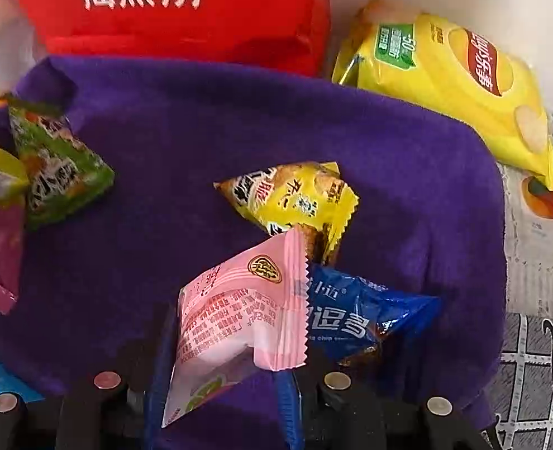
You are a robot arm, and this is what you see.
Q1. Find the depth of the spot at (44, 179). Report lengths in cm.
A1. It's roughly 15.9 cm from the lens.

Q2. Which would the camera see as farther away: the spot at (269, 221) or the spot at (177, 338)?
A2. That would be the spot at (269, 221).

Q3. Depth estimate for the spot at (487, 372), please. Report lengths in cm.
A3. Approximately 11.6 cm.

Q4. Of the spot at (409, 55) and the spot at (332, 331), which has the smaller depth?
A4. Looks like the spot at (332, 331).

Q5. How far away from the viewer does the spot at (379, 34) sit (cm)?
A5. Its depth is about 19.7 cm.

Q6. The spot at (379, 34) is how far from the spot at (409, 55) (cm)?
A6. I'd say 2.4 cm.

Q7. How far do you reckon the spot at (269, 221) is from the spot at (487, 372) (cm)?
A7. My estimate is 11.8 cm.

